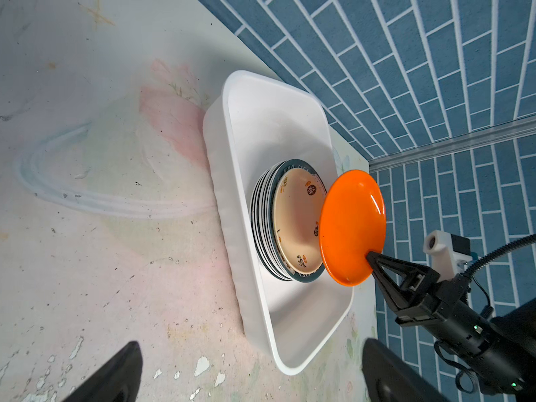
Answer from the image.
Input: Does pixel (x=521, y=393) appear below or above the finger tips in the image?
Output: In the image, pixel (x=521, y=393) is below the finger tips.
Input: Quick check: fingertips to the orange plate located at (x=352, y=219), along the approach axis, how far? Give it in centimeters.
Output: About 23.0 centimeters along the axis.
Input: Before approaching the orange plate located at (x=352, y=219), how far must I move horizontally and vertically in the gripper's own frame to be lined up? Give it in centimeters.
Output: Go 15.1 centimeters to the right and 6.0 centimeters down.
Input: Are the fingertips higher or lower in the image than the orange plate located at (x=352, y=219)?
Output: In the image, the fingertips appear lower than the orange plate located at (x=352, y=219).
